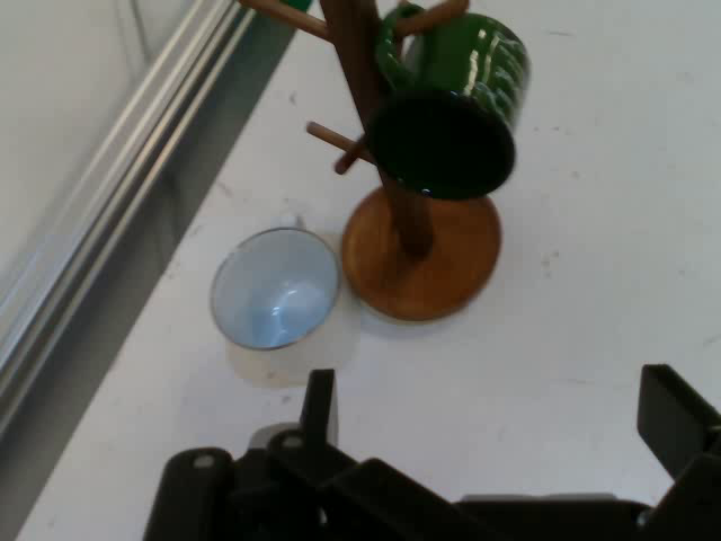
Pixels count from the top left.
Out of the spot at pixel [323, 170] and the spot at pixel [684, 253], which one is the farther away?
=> The spot at pixel [323, 170].
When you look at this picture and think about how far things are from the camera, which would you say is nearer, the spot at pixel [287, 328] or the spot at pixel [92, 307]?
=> The spot at pixel [287, 328].
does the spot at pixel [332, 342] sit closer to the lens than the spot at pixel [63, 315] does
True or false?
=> True.
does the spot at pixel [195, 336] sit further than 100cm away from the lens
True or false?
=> False.
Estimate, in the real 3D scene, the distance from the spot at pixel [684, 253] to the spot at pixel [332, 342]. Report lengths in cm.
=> 30.1cm.
